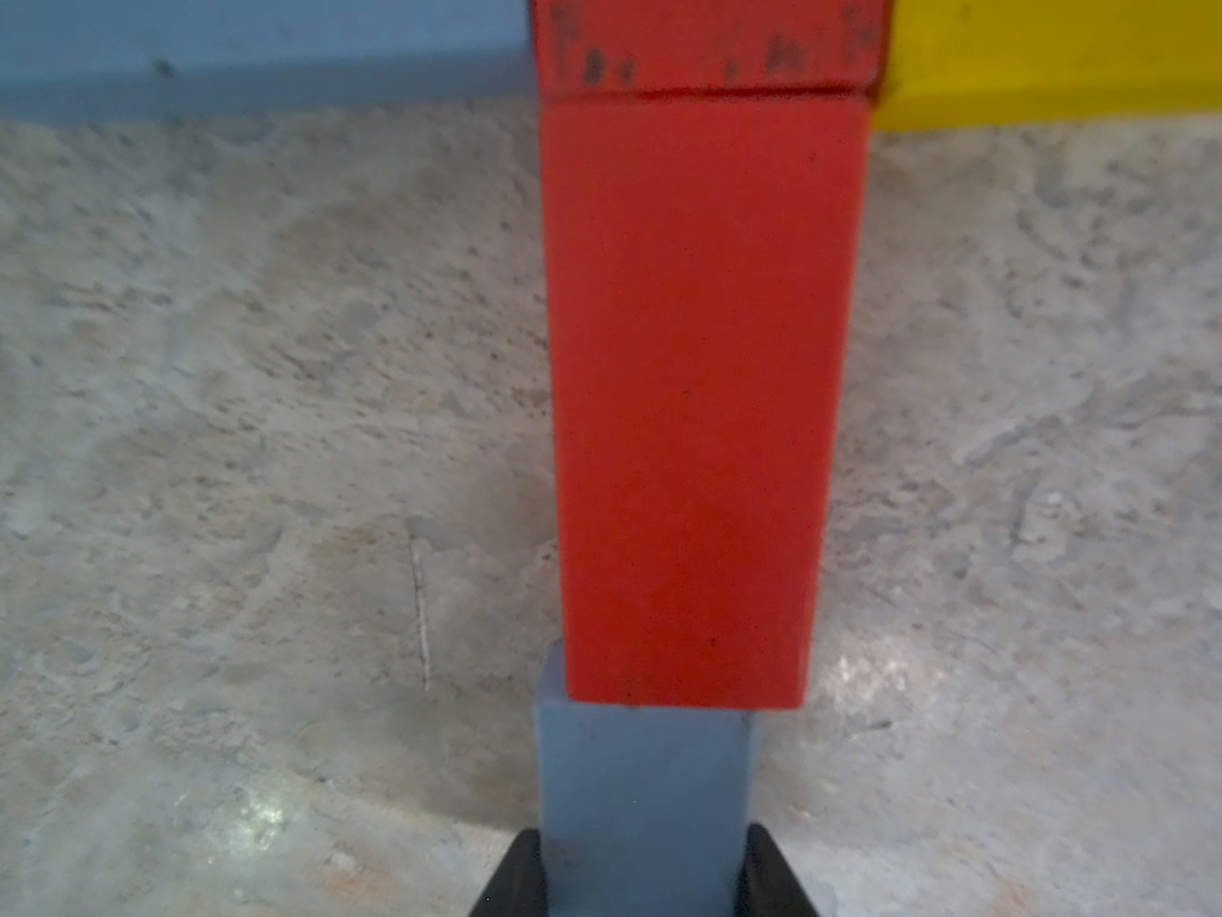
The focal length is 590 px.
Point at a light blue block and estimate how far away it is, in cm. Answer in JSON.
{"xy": [642, 770], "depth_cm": 7.7}
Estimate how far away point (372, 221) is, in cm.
6.6
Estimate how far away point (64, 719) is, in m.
0.10
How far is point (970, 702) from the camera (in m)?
0.09
